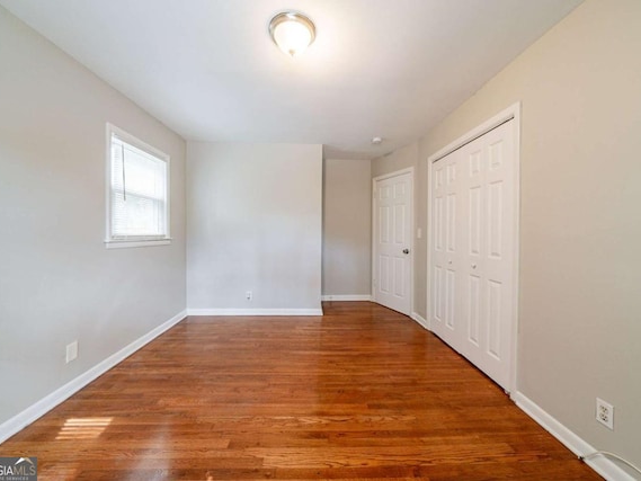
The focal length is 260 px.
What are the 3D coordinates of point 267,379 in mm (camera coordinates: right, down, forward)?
(-421, 1115, 2065)

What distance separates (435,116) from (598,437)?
2.72 metres

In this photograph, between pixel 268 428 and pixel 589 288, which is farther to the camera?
pixel 268 428

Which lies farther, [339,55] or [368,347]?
[368,347]

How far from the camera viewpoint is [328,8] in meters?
1.41

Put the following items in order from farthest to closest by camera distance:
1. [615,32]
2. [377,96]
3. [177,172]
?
[177,172] > [377,96] > [615,32]

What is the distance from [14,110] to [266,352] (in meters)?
2.45

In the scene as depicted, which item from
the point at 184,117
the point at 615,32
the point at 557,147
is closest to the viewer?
the point at 615,32

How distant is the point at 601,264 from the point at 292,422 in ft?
6.21

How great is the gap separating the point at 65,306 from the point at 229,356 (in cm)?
128

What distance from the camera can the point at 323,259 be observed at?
4503 millimetres

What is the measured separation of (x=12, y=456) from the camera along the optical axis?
134 cm

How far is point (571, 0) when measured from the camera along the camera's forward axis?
4.32 feet

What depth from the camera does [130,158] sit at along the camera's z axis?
253 centimetres

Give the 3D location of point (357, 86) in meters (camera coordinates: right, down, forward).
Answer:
(0.32, -1.29, 2.13)

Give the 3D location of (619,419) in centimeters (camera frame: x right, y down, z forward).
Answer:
(139, 84, 116)

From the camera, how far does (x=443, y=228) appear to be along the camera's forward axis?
2787 millimetres

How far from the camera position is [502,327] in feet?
6.18

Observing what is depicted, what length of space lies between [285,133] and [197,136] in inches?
47.3

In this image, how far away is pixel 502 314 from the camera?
1.88 metres

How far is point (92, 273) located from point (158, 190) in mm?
1276

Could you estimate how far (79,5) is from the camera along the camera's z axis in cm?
144
